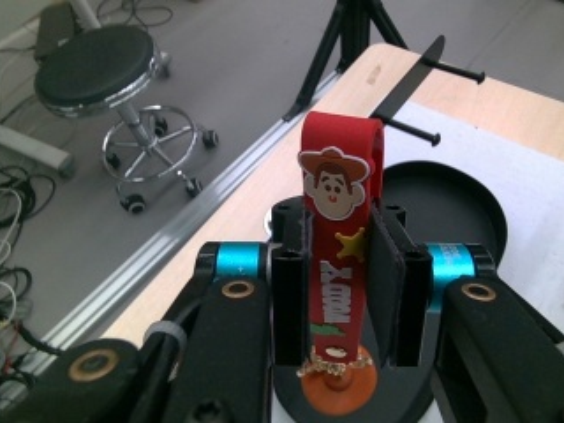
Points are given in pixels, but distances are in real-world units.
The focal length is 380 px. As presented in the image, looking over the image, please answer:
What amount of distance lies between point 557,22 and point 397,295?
200.4 cm

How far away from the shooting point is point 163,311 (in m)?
0.421

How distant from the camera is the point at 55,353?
3.427 feet

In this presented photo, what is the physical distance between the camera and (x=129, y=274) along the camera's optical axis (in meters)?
1.183

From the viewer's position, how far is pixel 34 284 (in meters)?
1.206

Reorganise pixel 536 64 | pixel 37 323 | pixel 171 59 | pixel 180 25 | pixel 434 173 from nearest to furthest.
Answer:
pixel 434 173, pixel 37 323, pixel 536 64, pixel 171 59, pixel 180 25

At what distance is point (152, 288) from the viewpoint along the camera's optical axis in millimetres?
437

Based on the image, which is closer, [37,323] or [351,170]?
[351,170]

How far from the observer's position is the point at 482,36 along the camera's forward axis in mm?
1540

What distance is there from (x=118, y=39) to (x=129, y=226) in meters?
0.565

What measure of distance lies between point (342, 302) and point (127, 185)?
136.0cm

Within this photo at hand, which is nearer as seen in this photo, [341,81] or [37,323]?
[341,81]

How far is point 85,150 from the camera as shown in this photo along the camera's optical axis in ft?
4.843

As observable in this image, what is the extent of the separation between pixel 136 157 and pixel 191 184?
0.283 m

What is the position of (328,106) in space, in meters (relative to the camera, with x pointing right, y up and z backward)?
(0.069, 0.153, -0.556)

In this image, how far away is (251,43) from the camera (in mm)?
1708

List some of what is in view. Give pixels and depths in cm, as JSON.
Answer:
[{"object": "red rubber strap", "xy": [339, 159], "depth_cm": 8.8}]

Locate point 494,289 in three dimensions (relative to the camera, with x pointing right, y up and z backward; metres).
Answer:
(0.039, -0.015, -0.069)
